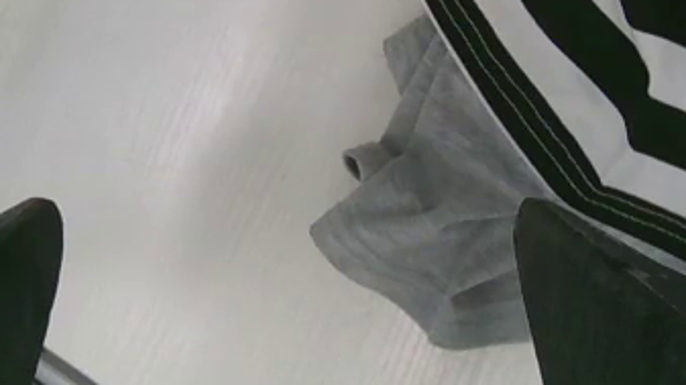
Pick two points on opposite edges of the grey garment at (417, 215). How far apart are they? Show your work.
True span ~ 8.2 cm
Opposite edges: (338, 270), (515, 149)
Span in the image = sqrt((515 - 338)**2 + (270 - 149)**2) = 214 px
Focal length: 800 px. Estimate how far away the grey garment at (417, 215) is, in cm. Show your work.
Distance = focal length * true span / span in the image = 800 * 8.2 / 214 = 30.7 cm
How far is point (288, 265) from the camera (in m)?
0.346
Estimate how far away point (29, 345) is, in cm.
13.1
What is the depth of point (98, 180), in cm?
38.9
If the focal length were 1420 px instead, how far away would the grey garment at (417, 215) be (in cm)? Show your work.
Distance = focal length * true span / span in the image = 1420 * 8.2 / 214 = 54.4 cm
